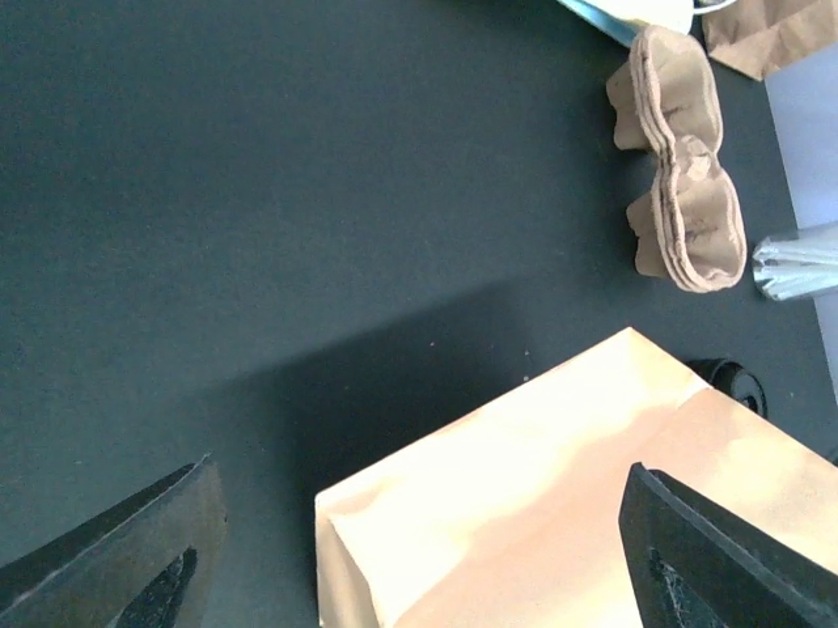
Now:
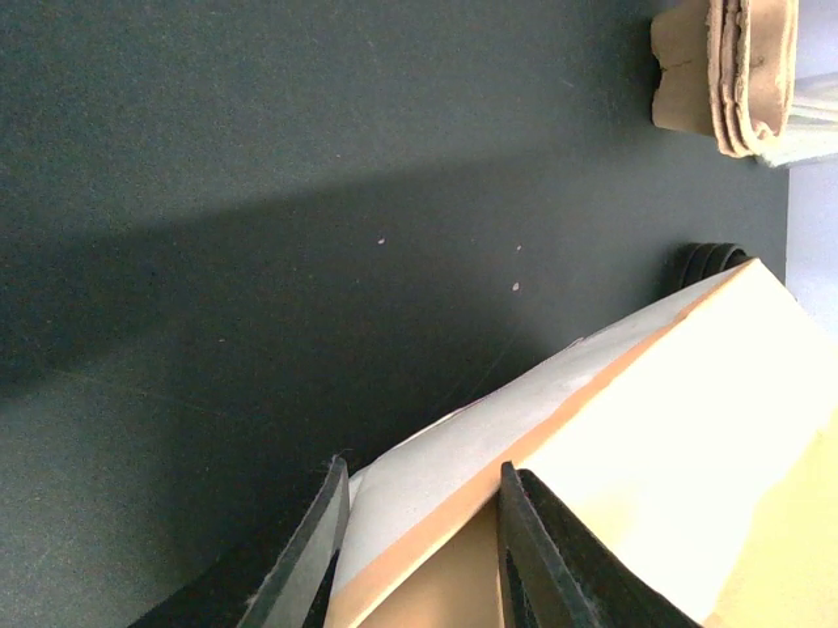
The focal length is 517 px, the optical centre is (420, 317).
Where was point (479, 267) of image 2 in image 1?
[499, 364]
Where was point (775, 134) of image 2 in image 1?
[731, 275]
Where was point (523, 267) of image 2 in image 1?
[531, 364]
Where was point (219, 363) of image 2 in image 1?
[346, 400]
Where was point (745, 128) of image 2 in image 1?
[691, 273]
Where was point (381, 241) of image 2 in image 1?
[432, 345]
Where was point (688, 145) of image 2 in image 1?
[677, 286]
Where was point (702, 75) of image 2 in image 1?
[656, 241]
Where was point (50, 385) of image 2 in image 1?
[276, 398]
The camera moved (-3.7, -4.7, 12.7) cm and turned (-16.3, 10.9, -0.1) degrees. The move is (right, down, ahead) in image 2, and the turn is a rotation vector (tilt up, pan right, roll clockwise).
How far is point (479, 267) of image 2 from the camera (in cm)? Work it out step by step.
Match in image 1: (499, 364)
Lens distortion: small
Corrected for the turn = (499, 364) rotated by (16.3, -10.9, 0.1) degrees = (400, 215)
Shift in x = 400 - 479 = -79 px
Pixels from centre = 400 - 420 = -20 px
Depth = (focal length * move right - pixels from centre * move ahead) / shift = (517 * (-3.7) - (-20) * 12.7) / (-79) = (-1912.9 - (-254)) / (-79) = -1658.9 / (-79) = 21.0 cm
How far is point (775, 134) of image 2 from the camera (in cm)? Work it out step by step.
Match in image 1: (731, 275)
Lens distortion: small
Corrected for the turn = (731, 275) rotated by (16.3, -10.9, 0.1) degrees = (624, 130)
Shift in x = 624 - 775 = -151 px
Pixels from centre = 624 - 420 = 204 px
Depth = (focal length * move right - pixels from centre * move ahead) / shift = (517 * (-3.7) - 204 * 12.7) / (-151) = (-1912.9 - 2590.8) / (-151) = -4503.7 / (-151) = 29.8 cm
